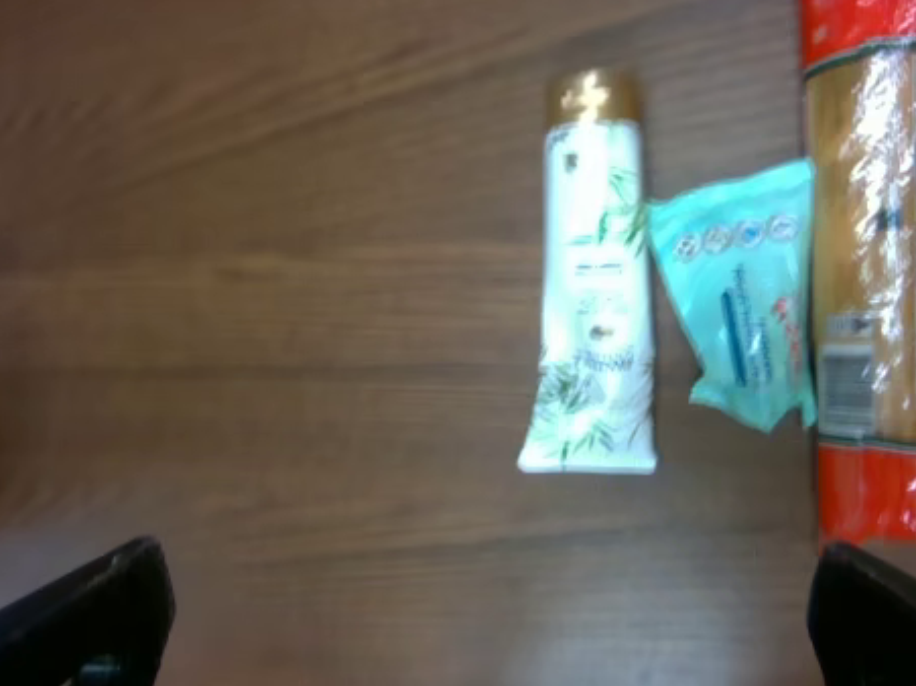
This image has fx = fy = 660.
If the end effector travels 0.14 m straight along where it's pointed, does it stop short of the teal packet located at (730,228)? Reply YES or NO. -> YES.
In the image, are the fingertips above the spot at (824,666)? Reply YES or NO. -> YES.
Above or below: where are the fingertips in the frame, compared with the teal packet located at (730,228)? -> Below.
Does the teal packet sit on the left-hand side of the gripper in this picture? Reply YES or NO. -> NO.
